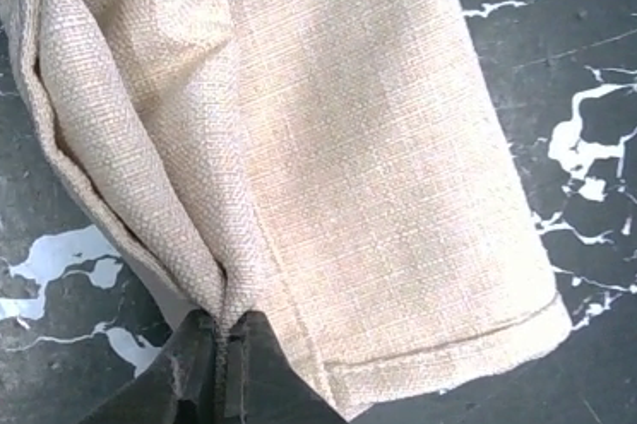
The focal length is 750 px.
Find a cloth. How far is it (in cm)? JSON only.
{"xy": [242, 55], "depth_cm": 17.5}
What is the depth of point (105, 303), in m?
0.19
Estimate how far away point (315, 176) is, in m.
0.18
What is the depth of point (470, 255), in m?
0.18
